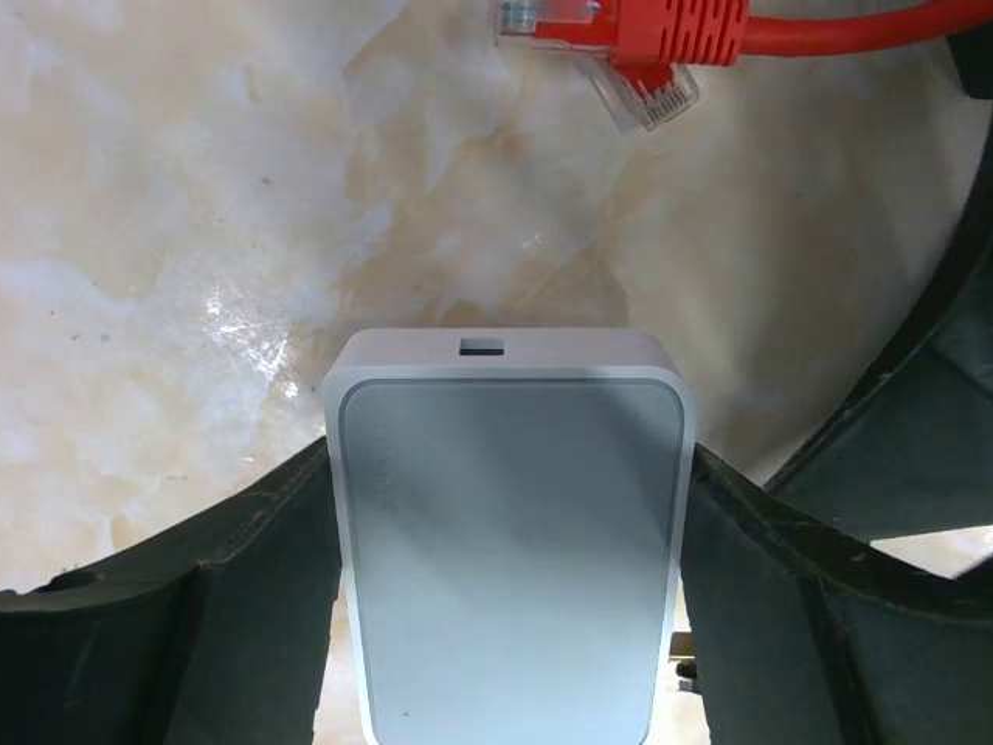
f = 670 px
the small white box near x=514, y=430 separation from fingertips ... 0.027 m
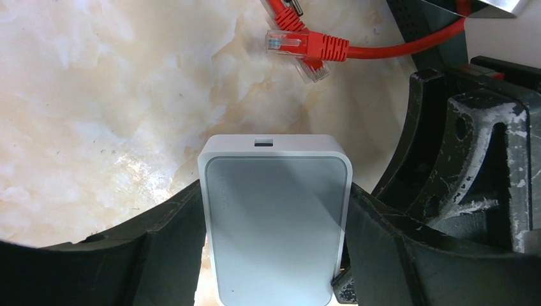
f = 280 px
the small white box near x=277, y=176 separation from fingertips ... 0.027 m
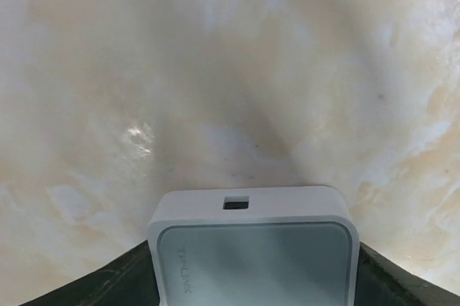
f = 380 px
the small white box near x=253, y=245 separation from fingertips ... 0.031 m
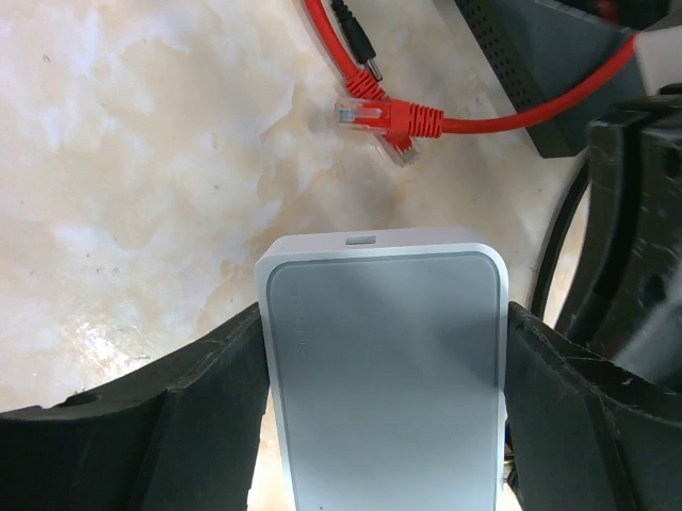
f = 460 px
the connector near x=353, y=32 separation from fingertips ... 0.117 m
